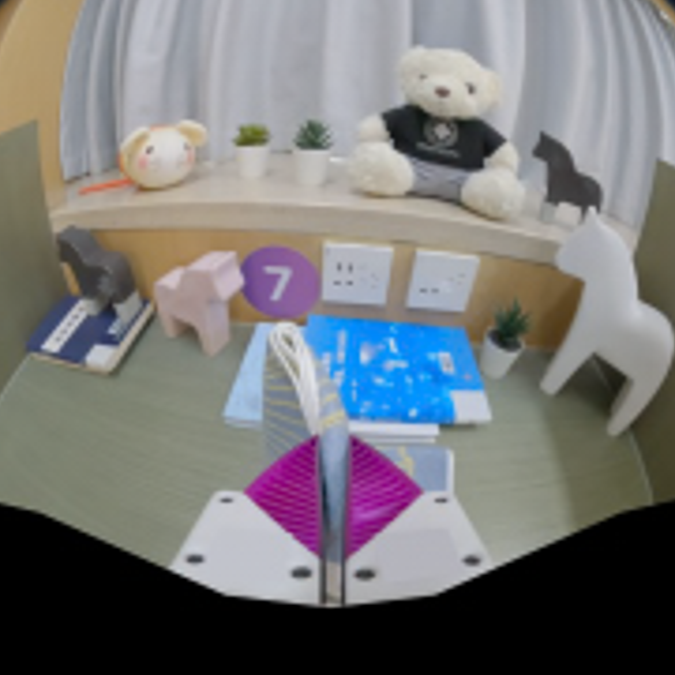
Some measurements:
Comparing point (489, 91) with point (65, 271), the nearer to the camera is point (489, 91).
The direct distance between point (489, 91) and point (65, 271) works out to 79.6 cm.
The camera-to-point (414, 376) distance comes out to 40.2 cm.
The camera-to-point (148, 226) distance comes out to 40.7 cm.
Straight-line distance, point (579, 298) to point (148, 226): 68.7 cm.
